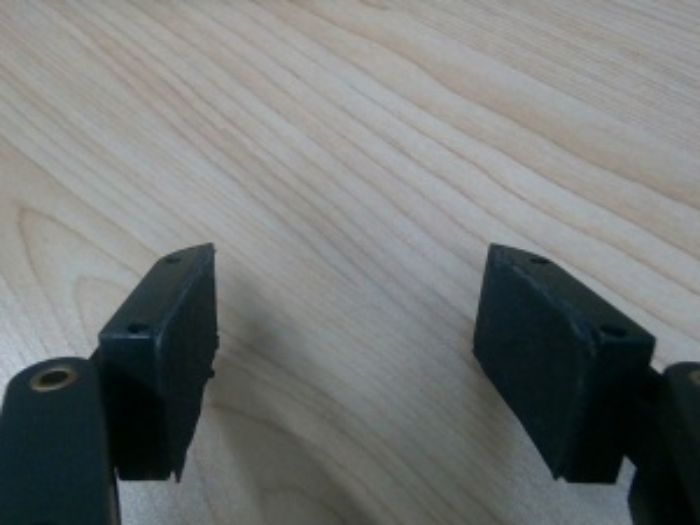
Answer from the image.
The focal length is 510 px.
From the spot at pixel <3, 73>, how far is the spot at pixel <31, 141>?
A. 4 cm
B. 2 cm
A
how far the spot at pixel <509, 159> from the spot at pixel <528, 31>
A. 9 cm
B. 6 cm
C. 4 cm
B
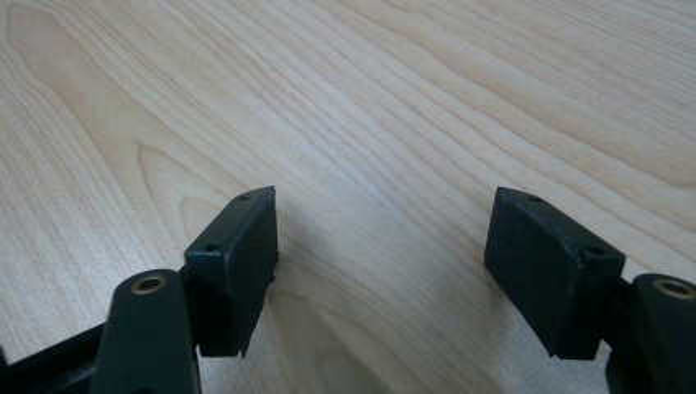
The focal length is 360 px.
From the spot at pixel <475, 217>, how far is the spot at pixel <350, 84>?
A. 4 cm
B. 7 cm
B
how far the spot at pixel <25, 35> from the spot at pixel <462, 128>
A. 44 cm
B. 20 cm
B
